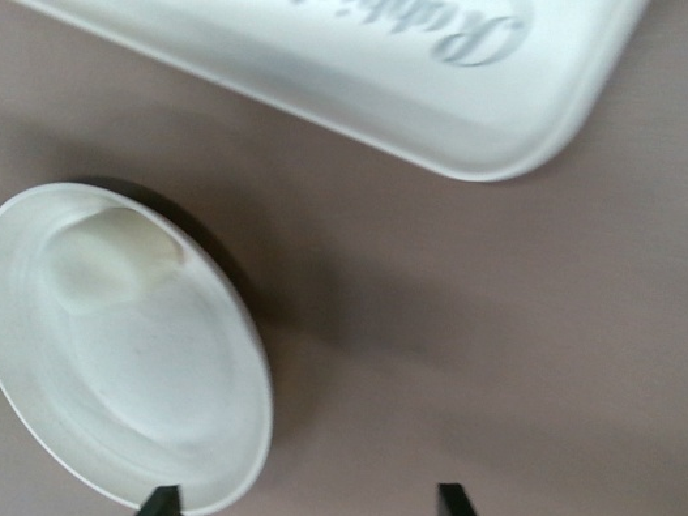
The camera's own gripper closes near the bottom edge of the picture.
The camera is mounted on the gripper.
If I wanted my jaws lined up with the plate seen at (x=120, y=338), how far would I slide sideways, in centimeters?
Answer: Left 11.9 centimeters.
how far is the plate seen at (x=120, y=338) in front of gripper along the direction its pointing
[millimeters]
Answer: Roughly 139 millimeters.
